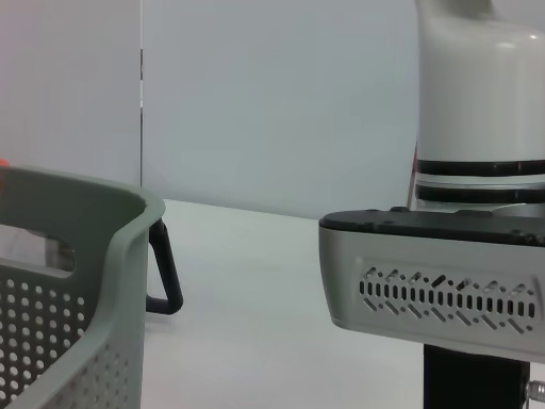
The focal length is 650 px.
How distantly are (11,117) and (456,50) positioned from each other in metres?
0.461

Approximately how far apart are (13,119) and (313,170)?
41.5 cm

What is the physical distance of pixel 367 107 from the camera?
84.9cm

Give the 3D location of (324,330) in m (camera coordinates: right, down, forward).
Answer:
(0.047, 0.117, 0.602)

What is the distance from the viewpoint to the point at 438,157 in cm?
28.4

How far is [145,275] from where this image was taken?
32.7cm

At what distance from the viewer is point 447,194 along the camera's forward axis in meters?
0.281

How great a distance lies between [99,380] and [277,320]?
0.340 m

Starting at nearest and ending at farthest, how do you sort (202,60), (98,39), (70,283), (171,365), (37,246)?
(70,283) < (171,365) < (37,246) < (98,39) < (202,60)

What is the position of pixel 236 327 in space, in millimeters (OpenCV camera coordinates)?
(-33, 114, 597)

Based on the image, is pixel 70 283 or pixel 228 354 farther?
pixel 228 354

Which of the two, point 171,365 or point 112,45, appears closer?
point 171,365

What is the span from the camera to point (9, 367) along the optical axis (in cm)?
40.8

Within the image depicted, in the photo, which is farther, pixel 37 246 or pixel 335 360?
pixel 37 246

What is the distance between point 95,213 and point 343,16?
55.4 centimetres

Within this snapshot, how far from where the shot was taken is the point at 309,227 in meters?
0.860

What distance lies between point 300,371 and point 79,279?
9.07 inches

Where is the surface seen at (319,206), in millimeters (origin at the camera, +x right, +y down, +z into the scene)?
(66, 2, 904)

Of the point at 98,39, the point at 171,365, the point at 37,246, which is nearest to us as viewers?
the point at 171,365

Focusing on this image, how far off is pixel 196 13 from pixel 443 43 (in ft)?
2.088

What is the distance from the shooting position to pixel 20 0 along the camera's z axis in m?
0.598

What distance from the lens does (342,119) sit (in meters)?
0.861

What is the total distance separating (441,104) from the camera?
282 mm
